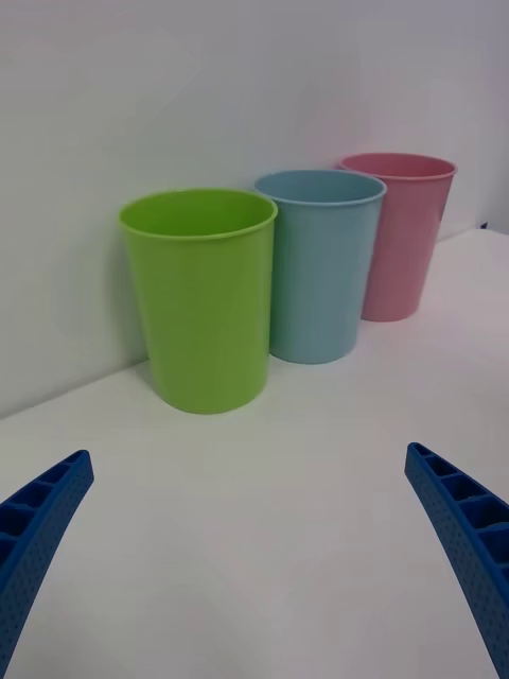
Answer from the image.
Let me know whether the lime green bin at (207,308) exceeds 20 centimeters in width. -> No.
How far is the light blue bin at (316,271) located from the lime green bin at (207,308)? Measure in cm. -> About 15.3 centimeters, straight-line.
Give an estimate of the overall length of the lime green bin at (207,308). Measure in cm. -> I'd put the lime green bin at (207,308) at 26.8 centimeters.
